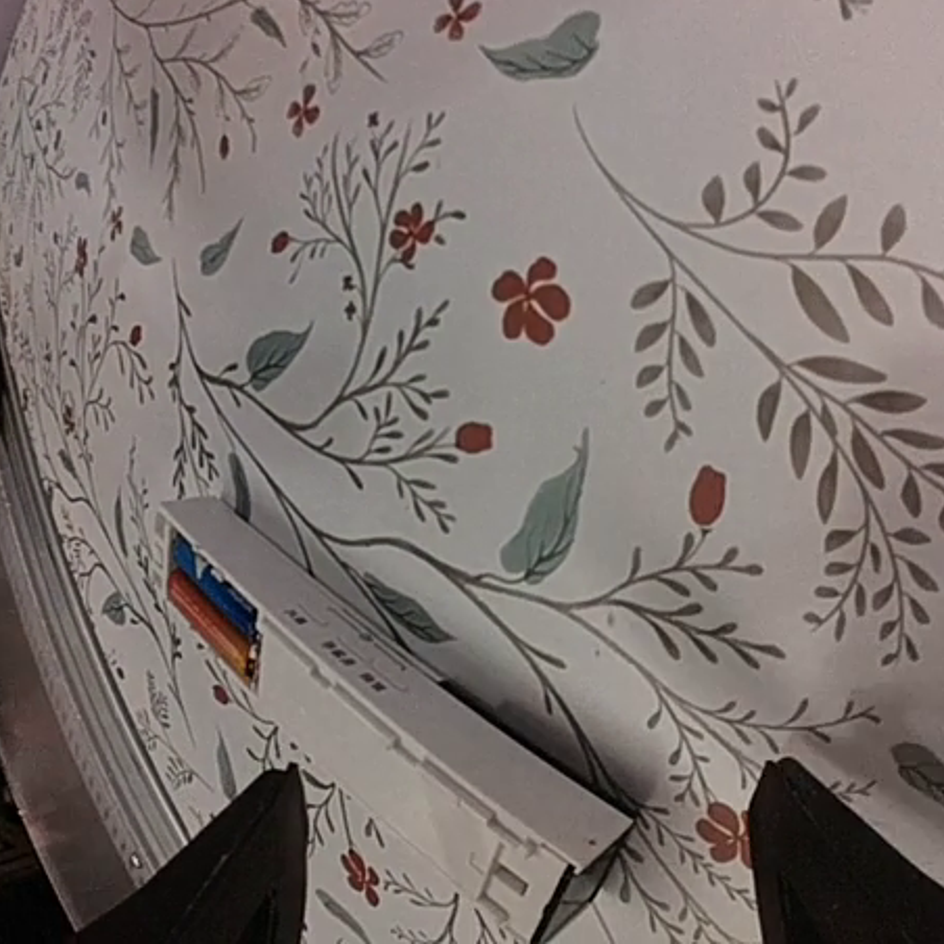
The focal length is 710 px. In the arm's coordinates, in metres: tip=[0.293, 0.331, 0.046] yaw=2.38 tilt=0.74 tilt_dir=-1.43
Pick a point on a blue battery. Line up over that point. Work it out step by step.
Blue battery: pixel (220, 594)
Going straight down, the gripper lands at: (637, 726)
Offset right in the image ≈ -0.104 m
Offset up in the image ≈ 0.015 m
Image right, in the arm's axes = (cos(yaw), sin(yaw)) = (cos(2.38), sin(2.38)) = (-0.724, 0.690)
Image up, in the arm's axes = (-sin(yaw), cos(yaw)) = (-0.690, -0.724)
Move = offset right · image right + offset up · image up = -0.104 · (-0.724, 0.690) + 0.015 · (-0.690, -0.724) = (0.065, -0.083) m
New position = tip + move = (0.293, 0.331) + (0.065, -0.083) = (0.358, 0.248) m
Distance to move = √(0.065² + (-0.083)²) = 0.105 m
Lined up before moving (within 0.02 m)? 0.105 ≥ 0.02, so no
